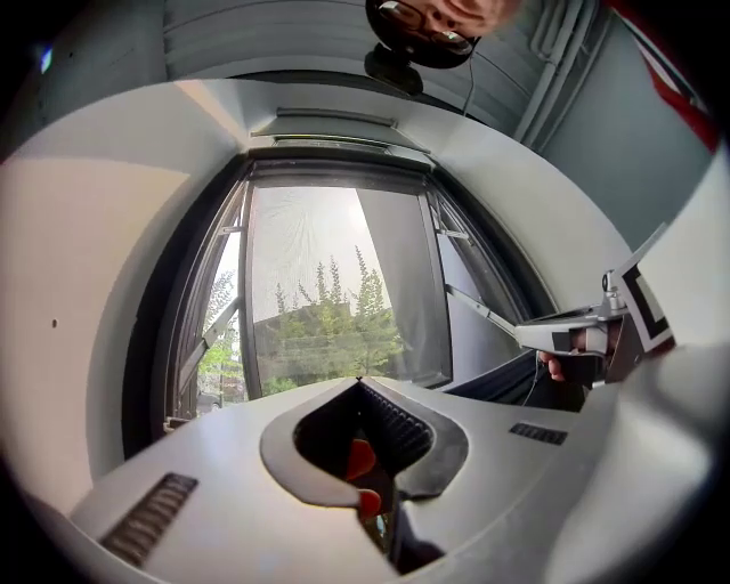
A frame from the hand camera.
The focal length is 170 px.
| the spot at [299, 364] distance from viewpoint | 49 cm |
| range the spot at [248, 284] to the spot at [303, 291] | 17 cm |
| camera-to-spot at [345, 319] distance | 55 cm |
| the spot at [248, 284] distance from viewpoint | 45 cm |
| the spot at [303, 291]/the spot at [229, 323] closer to camera | The spot at [229, 323] |
| camera depth of the spot at [368, 322] | 57 cm |
